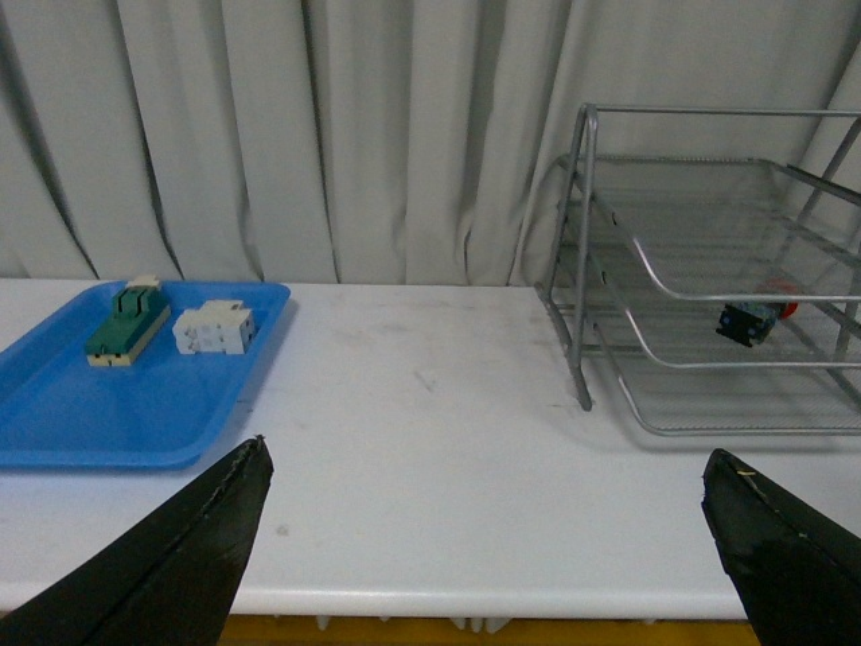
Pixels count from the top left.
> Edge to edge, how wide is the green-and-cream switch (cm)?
Around 5.5 cm
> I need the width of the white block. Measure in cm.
Around 8.4 cm
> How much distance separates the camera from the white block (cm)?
Around 58.2 cm
